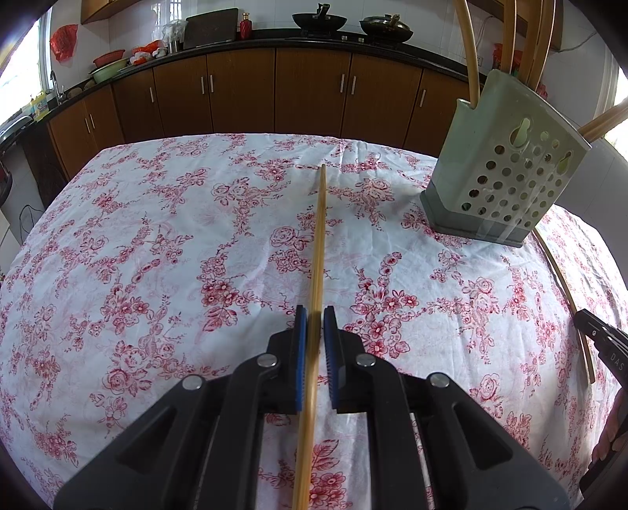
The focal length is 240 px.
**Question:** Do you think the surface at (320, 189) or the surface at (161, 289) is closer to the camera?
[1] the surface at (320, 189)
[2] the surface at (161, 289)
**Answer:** [2]

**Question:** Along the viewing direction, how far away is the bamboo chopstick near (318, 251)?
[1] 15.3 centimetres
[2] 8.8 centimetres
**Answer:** [1]

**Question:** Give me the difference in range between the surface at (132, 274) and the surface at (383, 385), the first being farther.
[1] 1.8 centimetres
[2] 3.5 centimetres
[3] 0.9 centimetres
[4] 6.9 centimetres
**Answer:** [4]

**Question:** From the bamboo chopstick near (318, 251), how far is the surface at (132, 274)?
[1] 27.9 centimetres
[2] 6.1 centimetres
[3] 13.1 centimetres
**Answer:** [3]

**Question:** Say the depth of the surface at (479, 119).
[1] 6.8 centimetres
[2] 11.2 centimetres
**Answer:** [2]

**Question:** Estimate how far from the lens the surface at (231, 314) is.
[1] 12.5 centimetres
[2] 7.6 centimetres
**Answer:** [1]

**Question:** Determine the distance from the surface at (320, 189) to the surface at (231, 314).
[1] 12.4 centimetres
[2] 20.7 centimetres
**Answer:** [1]

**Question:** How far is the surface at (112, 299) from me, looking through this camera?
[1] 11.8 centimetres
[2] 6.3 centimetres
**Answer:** [1]

